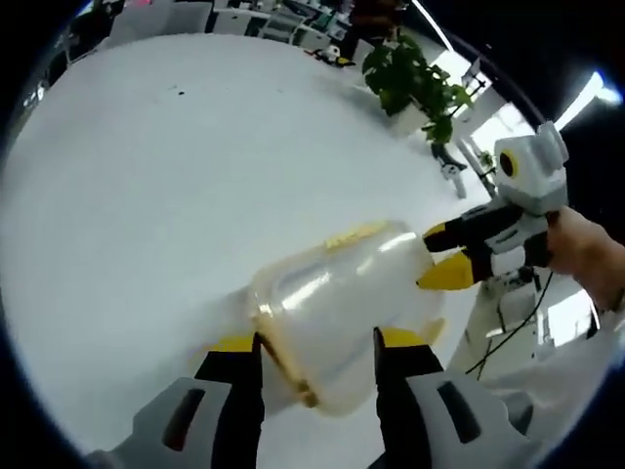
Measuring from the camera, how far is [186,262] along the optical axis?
0.502 feet

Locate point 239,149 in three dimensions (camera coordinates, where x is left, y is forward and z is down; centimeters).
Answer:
(9.9, 23.5, -10.9)

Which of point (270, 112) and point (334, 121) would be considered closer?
point (270, 112)

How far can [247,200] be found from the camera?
210mm

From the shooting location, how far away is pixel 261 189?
0.225 meters

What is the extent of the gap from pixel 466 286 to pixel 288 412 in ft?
0.603

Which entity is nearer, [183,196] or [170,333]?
[170,333]

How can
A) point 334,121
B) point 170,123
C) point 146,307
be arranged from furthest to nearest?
point 334,121 → point 170,123 → point 146,307

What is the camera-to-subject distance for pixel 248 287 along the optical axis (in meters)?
0.172

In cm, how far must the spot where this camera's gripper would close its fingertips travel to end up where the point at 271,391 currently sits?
9.0

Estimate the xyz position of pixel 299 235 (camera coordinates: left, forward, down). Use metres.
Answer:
(0.020, 0.221, 0.000)

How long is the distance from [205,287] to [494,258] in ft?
0.777

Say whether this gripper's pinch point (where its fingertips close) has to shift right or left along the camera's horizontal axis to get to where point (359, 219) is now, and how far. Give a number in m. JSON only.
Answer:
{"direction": "right", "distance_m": 0.060}

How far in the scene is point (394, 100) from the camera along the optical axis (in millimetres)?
467

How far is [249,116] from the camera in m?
0.273

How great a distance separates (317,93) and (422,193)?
35.2 centimetres

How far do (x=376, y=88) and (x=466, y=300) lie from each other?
0.626 meters

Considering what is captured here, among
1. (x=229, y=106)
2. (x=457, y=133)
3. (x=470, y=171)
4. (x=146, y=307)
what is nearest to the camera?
(x=146, y=307)

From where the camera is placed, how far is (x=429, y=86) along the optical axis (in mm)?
391

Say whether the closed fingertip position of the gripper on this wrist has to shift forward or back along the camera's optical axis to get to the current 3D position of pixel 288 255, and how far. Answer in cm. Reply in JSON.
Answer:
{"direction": "forward", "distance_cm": 8.1}

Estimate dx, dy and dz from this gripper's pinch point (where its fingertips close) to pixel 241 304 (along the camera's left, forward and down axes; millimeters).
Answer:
(63, 38, 8)

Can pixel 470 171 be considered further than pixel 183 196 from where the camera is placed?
Yes

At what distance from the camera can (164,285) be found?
135mm

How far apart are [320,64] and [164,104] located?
0.662 meters

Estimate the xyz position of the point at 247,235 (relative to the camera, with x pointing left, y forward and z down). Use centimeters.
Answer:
(6.8, 19.3, 0.0)

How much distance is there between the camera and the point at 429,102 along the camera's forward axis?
1.402 feet

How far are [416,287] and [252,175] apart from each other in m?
0.211
